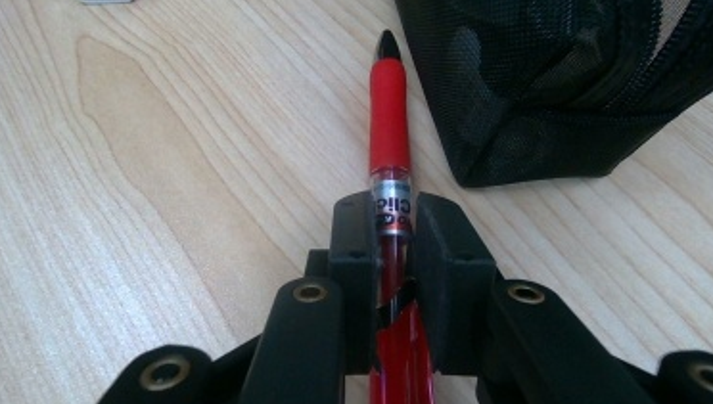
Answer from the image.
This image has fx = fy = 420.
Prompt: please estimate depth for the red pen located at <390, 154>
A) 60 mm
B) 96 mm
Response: B

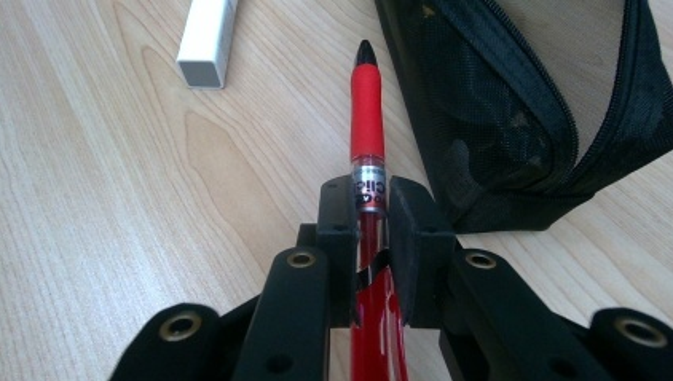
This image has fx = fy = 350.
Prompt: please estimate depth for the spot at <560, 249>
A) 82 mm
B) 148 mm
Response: B

